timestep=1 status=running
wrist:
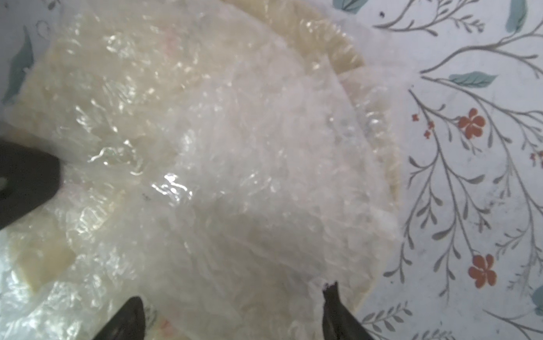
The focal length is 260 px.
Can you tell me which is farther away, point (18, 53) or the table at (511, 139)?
the table at (511, 139)
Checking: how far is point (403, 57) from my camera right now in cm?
14.7 centimeters
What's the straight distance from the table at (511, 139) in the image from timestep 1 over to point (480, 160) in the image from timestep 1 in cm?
2.2 centimeters
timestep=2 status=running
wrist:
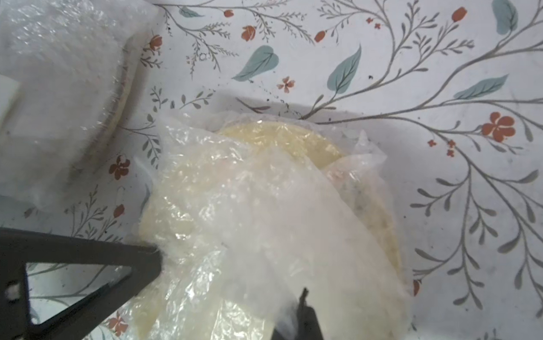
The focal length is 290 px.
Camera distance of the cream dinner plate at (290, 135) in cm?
15.9 centimeters
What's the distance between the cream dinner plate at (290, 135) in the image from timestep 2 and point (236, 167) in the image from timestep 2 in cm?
3.4 centimeters
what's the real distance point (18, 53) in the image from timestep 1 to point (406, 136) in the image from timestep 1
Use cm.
18.6 centimeters
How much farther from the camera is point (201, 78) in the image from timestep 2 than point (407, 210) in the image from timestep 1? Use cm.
6.3 centimeters
